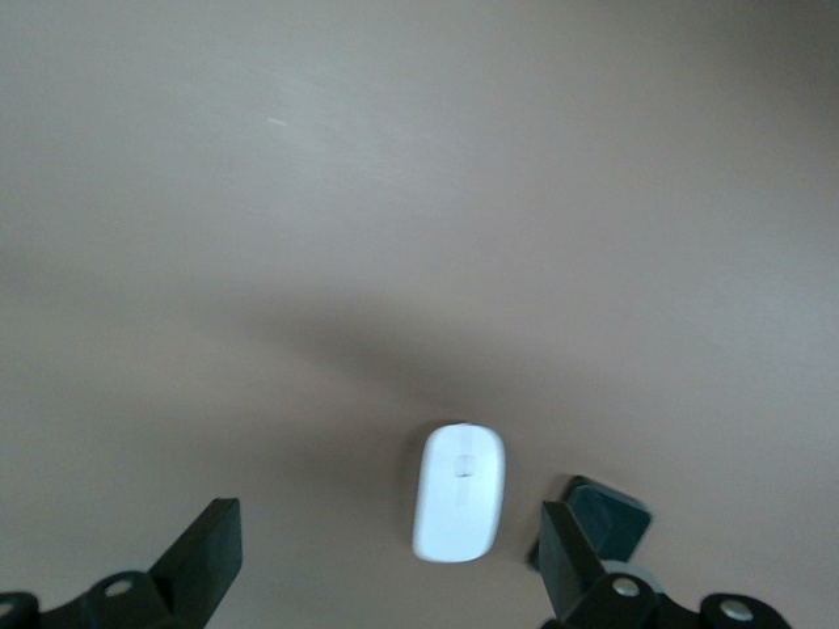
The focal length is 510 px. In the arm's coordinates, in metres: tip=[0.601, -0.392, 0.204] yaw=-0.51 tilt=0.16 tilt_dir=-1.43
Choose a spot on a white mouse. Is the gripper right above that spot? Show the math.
White mouse: at (462, 475)
Spot straight below the gripper: (380, 345)
Error right in the image ~ 0.056 m
Error up in the image ~ -0.097 m
Image right, in the arm's axes = (cos(yaw), sin(yaw)) = (cos(-0.51), sin(-0.51)) = (0.873, -0.488)
Image up, in the arm's axes = (-sin(yaw), cos(yaw)) = (0.488, 0.873)
Move = error right * image right + error up * image up = 0.056 * (0.873, -0.488) + (-0.097) * (0.488, 0.873) = (0.002, -0.112) m
Target = tip + move = (0.601, -0.392) + (0.002, -0.112) = (0.603, -0.504) m
Distance to move = sqrt(0.002**2 + (-0.112)**2) = 0.112 m
Lined up (within 0.02 m)? 0.112 >= 0.02, so no
